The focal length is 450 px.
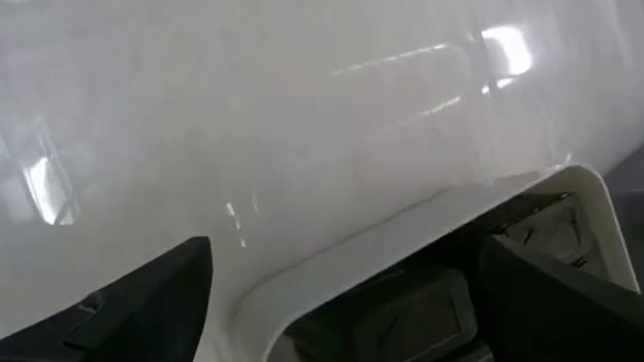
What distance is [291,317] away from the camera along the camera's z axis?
0.498ft

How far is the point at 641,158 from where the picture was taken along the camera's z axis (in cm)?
33.5

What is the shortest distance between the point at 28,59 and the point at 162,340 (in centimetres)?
18.1

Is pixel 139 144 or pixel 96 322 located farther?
pixel 139 144

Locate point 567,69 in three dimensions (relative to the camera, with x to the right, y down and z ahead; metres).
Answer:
(0.186, -0.085, 0.339)

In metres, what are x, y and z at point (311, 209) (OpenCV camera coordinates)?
(-0.006, 0.016, 0.249)

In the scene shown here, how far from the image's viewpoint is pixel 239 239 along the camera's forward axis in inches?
9.14

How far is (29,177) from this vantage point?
0.644ft

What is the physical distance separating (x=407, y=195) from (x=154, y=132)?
0.492 ft

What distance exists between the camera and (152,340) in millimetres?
74

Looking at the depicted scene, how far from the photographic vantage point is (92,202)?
0.206 m

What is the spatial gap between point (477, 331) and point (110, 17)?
220 millimetres

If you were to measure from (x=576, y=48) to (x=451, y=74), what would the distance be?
12.6cm

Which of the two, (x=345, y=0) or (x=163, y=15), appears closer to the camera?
(x=163, y=15)

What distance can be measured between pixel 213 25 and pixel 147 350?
19.7 centimetres

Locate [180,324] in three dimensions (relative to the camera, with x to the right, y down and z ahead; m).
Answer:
(-0.027, 0.028, 0.085)

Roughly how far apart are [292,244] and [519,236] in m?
0.114

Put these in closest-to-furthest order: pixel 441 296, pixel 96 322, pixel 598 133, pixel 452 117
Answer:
pixel 96 322, pixel 441 296, pixel 452 117, pixel 598 133

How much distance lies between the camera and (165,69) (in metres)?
0.222

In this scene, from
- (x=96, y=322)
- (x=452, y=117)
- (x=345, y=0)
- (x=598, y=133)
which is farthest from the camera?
(x=598, y=133)

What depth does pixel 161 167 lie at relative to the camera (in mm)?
219

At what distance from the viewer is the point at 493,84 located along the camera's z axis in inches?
12.17

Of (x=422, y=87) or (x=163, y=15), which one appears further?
(x=422, y=87)
